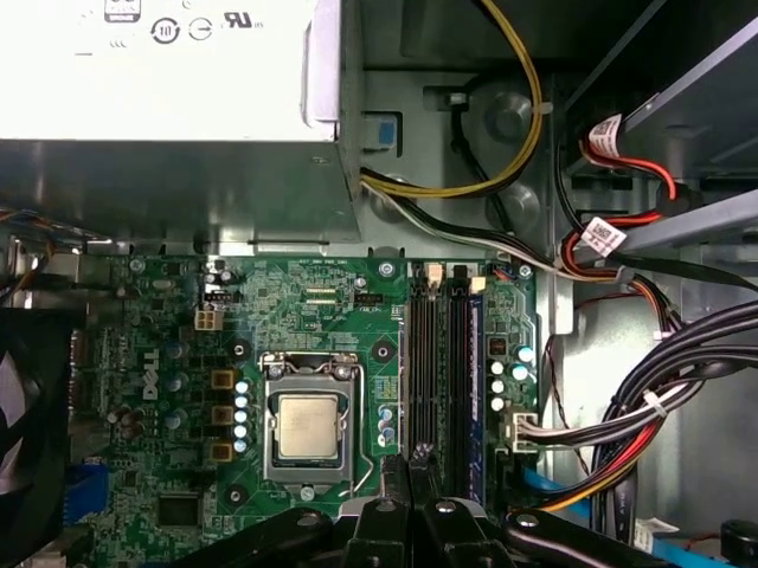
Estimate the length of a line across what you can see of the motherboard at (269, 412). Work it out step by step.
Actual span ≈ 21.5 cm
Opposite edges: (93, 411), (515, 415)
Span in pixels = √((515 − 93)² + (415 − 411)²) = 422 px
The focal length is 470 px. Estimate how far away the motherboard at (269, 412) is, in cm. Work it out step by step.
Depth = focal length × actual span / span in pixels = 470 × 21.5 / 422 = 23.9 cm
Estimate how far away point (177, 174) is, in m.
0.133
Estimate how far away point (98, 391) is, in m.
0.244
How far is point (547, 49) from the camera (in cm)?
23.3
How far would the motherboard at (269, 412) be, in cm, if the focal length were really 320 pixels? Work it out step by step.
Depth = focal length × actual span / span in pixels = 320 × 21.5 / 422 = 16.3 cm
